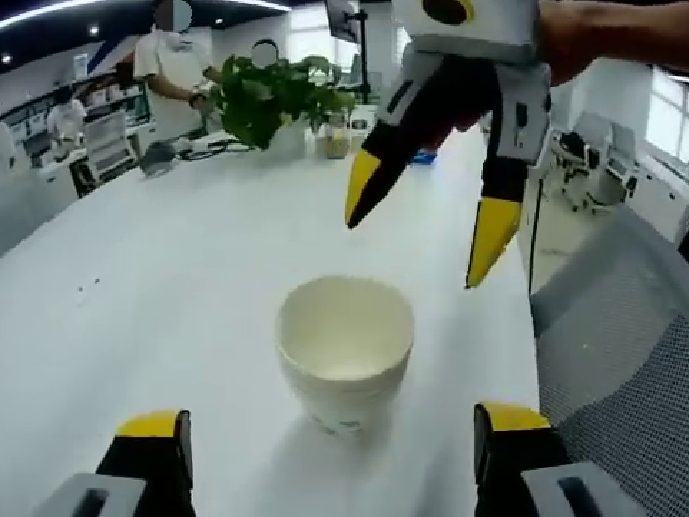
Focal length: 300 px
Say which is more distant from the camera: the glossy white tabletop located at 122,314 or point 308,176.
point 308,176
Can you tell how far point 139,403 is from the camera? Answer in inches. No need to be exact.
around 9 inches
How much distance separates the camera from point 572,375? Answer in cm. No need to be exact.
around 26 centimetres
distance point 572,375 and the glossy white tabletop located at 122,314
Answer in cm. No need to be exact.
around 56 centimetres
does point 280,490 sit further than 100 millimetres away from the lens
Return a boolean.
true
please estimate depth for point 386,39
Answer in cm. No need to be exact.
around 425 centimetres
